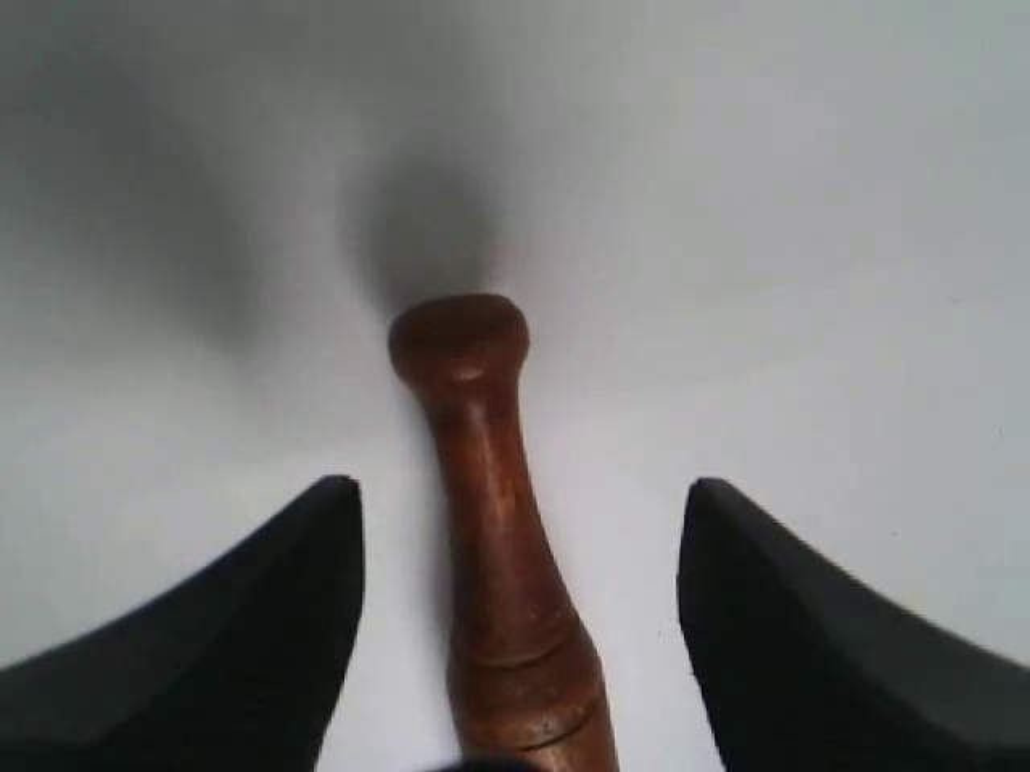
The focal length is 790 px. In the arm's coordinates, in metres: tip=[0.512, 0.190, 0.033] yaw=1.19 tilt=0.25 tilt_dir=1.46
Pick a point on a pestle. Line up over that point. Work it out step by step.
Pestle: at (501, 563)
Going straight down, the gripper lands at: (490, 508)
Gap right in the picture ≈ 0.001 m
Gap up in the picture ≈ -0.010 m
Picture right, in the arm's axes = (cos(yaw), sin(yaw)) = (cos(1.19), sin(1.19)) = (0.372, 0.928)
Picture up, in the arm's axes = (-sin(yaw), cos(yaw)) = (-0.928, 0.372)
Move = gap right × picture right + gap up × picture up = 0.001 × (0.372, 0.928) + (-0.010) × (-0.928, 0.372) = (0.010, -0.003) m
New position = tip + move = (0.512, 0.190) + (0.010, -0.003) = (0.522, 0.187) m
Length of the move = √(0.010² + (-0.003)²) = 0.010 m
Already lined up (within 0.02 m)? 0.010 < 0.02, so yes
